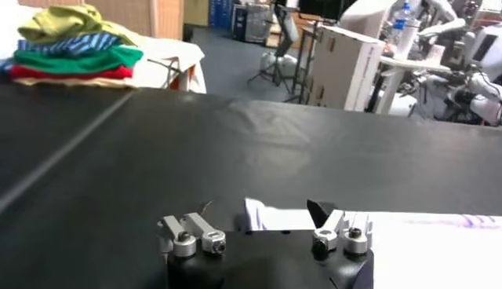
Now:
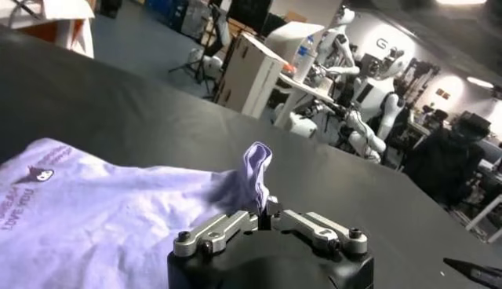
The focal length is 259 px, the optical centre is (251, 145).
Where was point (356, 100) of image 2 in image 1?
[473, 60]
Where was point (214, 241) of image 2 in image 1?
moved
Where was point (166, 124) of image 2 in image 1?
[337, 146]
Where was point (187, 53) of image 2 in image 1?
[258, 59]
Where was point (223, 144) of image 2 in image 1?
[396, 155]
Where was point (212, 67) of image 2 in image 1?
[287, 67]
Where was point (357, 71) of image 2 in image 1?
[461, 23]
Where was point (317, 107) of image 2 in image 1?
[418, 80]
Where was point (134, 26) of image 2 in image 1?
[207, 49]
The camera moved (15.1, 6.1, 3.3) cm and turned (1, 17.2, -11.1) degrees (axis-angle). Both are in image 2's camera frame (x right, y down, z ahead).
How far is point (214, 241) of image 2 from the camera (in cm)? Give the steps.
Match in image 1: it moved, so can't triangulate
Depth ≈ 15.5 cm
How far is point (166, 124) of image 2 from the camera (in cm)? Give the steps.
Match in image 1: (337, 146)
Lens distortion: small
Corrected for the turn = (337, 146) rotated by (-1, -17.2, 11.1) degrees = (255, 159)
Shift in x = 255 − 166 = 89 px
Pixels from centre = 255 − 251 = 4 px
Depth = (focal length × move right − pixels from centre × move ahead) / shift = (259 × 15.1 − 4 × 3.3) / 89 = (3910.9 − 13.2) / 89 = 3897.7 / 89 = 43.8 cm
